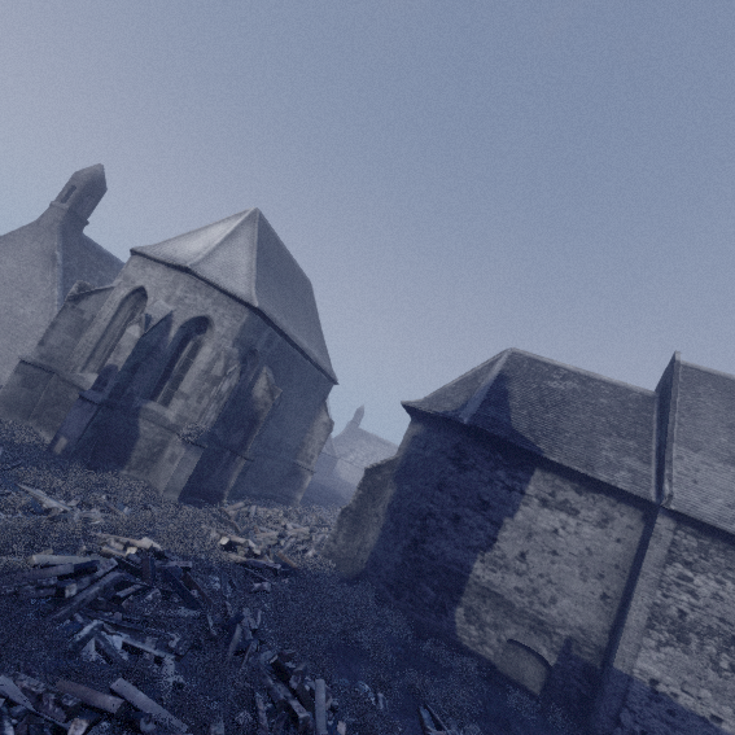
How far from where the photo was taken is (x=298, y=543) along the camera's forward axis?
54.5 ft

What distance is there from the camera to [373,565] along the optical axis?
15749 millimetres

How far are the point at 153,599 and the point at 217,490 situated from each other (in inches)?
356

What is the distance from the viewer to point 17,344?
65.4ft

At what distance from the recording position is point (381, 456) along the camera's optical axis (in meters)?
71.0

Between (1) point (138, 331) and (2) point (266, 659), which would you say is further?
(1) point (138, 331)

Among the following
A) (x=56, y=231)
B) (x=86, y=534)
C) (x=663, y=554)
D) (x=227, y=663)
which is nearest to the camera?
(x=227, y=663)

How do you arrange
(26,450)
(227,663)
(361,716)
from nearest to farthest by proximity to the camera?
(227,663)
(361,716)
(26,450)

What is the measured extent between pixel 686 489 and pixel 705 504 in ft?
1.90

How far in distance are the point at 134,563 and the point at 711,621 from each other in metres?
14.7

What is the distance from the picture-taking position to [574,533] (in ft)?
44.7

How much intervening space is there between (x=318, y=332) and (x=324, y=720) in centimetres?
1896

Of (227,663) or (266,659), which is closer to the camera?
(227,663)

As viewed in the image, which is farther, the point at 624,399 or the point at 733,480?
the point at 624,399

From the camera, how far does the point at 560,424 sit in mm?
15428

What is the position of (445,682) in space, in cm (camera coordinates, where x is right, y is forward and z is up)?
(206, 1144, -847)

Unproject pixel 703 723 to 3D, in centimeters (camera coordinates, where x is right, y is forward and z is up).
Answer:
(849, 1108, -904)

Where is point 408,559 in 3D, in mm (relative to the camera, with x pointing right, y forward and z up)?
(1396, 14586, -6641)

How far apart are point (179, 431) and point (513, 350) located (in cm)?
1455

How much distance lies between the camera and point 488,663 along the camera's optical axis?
517 inches

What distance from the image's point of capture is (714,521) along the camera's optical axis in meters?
12.1

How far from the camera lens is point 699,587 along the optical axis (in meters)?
12.0

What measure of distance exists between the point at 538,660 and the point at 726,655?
474 centimetres
